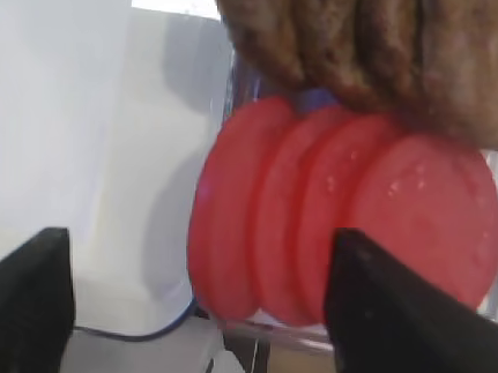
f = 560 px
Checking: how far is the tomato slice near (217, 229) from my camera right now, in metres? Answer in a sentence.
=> From the viewpoint of this photo, the tomato slice near (217, 229) is 0.172 m away.
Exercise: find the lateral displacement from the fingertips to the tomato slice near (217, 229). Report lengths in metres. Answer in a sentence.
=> Measured left/right from the fingertips, the tomato slice near (217, 229) sits 0.006 m to the right.
